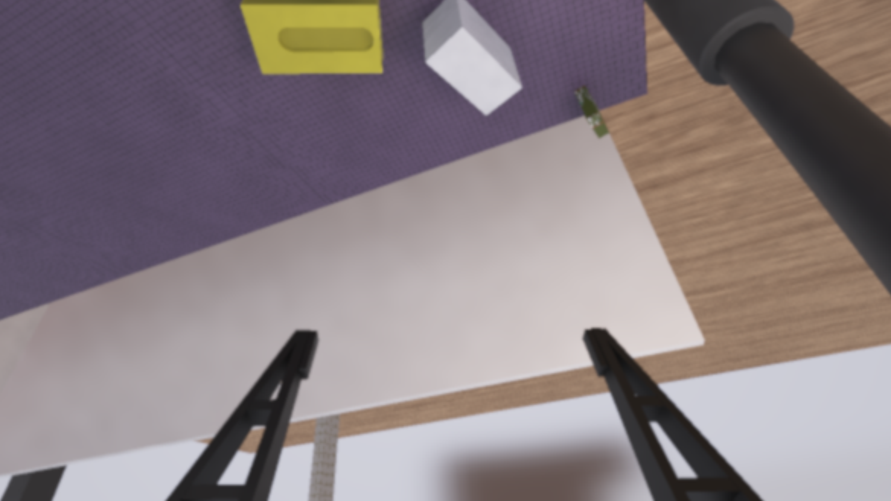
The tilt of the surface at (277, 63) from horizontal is 0 degrees.
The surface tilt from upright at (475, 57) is 89 degrees.
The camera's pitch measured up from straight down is 55 degrees.
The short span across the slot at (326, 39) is 24 mm.
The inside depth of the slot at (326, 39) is 7 mm.
